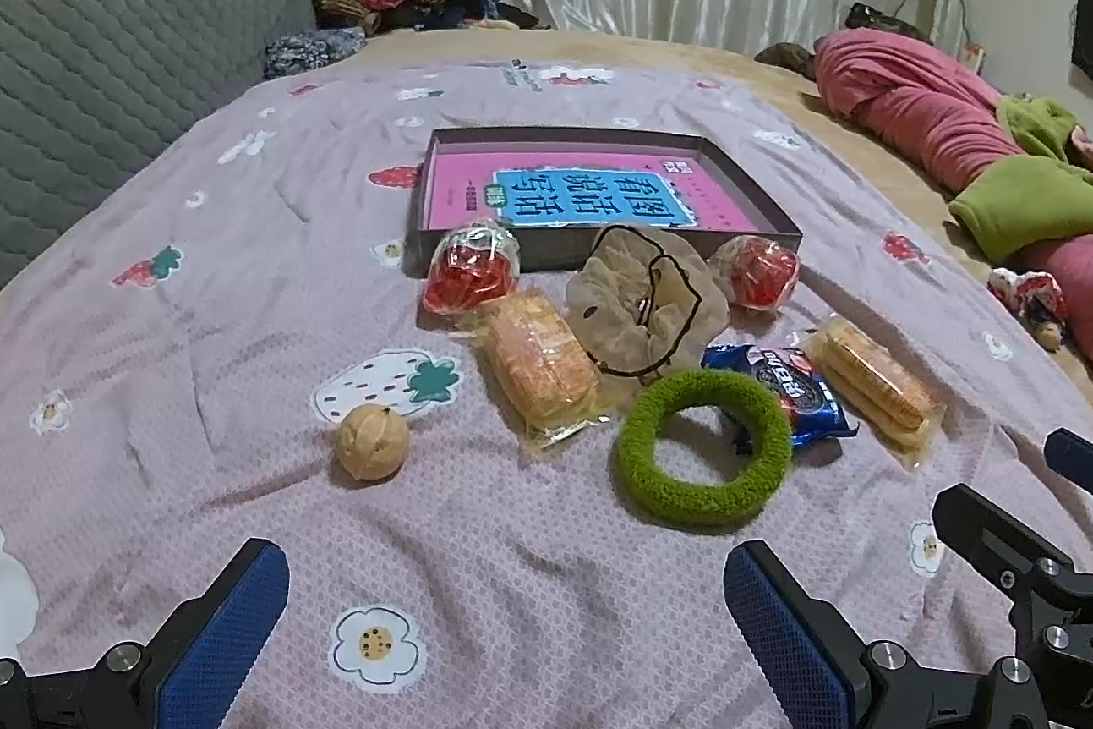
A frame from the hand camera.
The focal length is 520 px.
If the two objects switched spots, which would shift left in the camera's view, the walnut or the beige scrunchie? Return JSON. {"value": "the beige scrunchie"}
If this photo were flipped left-to-right, would the walnut appear to the right or left of the beige scrunchie? Return JSON. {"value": "right"}
Compared with the walnut, does the beige scrunchie have more room between it and the photo's top edge? Return JSON. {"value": "no"}
To centre the blue cookie pack, which direction would be counterproductive to pan, right or left? Return JSON. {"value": "left"}
